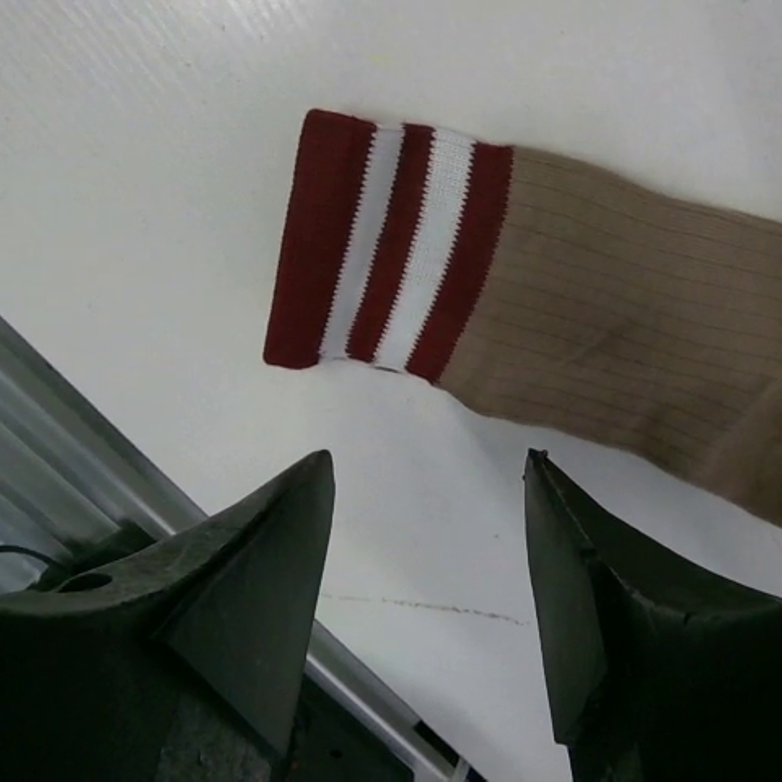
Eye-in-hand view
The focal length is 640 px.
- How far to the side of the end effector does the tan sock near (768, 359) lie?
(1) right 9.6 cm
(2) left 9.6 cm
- 1
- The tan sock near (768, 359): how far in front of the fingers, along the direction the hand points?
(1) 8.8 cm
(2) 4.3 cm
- 2
